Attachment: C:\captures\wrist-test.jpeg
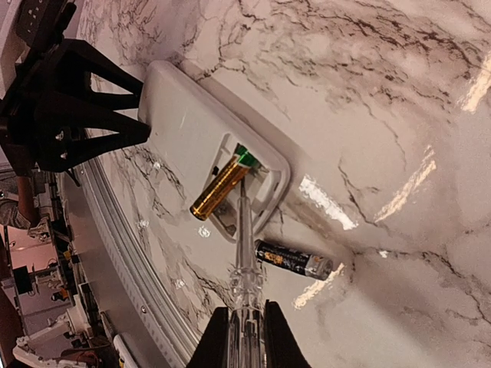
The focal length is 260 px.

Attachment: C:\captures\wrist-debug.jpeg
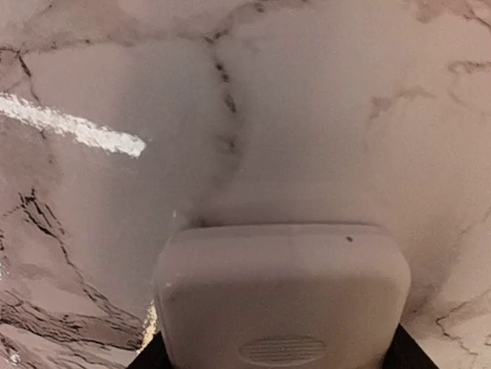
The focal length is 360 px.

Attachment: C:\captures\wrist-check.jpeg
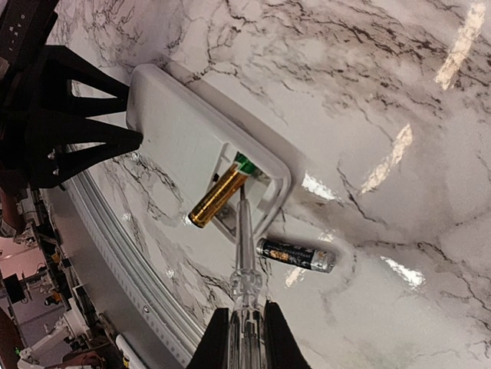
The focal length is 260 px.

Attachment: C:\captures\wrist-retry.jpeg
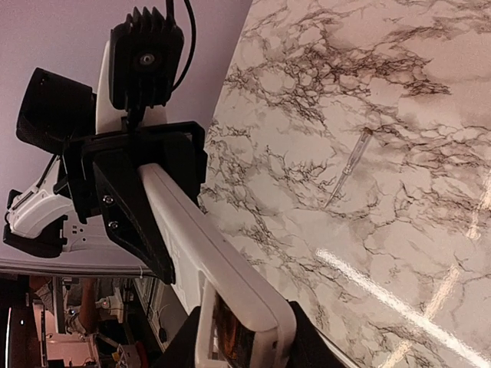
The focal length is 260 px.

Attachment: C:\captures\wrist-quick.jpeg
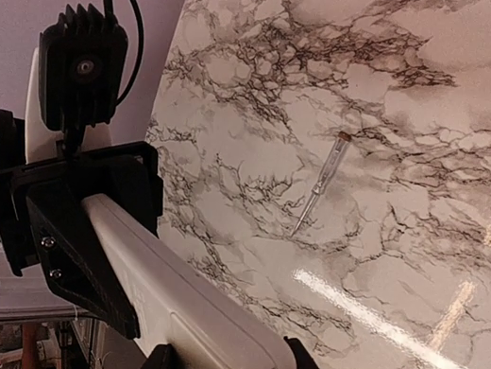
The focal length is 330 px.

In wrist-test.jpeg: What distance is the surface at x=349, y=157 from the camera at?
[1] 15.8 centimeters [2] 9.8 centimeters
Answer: [2] 9.8 centimeters
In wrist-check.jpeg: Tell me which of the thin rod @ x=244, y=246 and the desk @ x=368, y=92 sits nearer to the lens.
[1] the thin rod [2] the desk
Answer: [2] the desk
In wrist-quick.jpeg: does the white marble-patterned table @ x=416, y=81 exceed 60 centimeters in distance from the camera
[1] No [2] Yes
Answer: [1] No
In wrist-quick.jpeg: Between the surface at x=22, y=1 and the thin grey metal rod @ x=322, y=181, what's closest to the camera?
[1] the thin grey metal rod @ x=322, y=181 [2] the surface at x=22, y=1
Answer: [1] the thin grey metal rod @ x=322, y=181
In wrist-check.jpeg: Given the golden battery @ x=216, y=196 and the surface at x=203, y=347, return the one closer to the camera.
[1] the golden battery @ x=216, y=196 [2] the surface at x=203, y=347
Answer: [2] the surface at x=203, y=347
